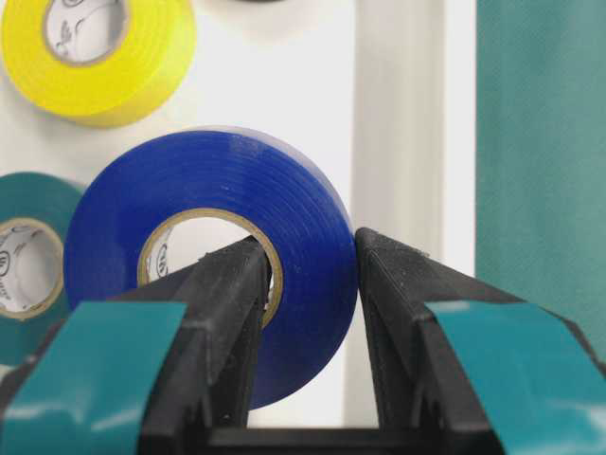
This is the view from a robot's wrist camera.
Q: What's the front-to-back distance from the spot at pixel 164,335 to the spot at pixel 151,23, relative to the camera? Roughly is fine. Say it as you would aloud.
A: fifteen centimetres
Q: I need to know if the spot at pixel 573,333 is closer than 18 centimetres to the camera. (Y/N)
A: Y
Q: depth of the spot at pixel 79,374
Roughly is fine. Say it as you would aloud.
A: seven centimetres
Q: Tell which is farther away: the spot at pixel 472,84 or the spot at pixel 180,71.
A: the spot at pixel 180,71
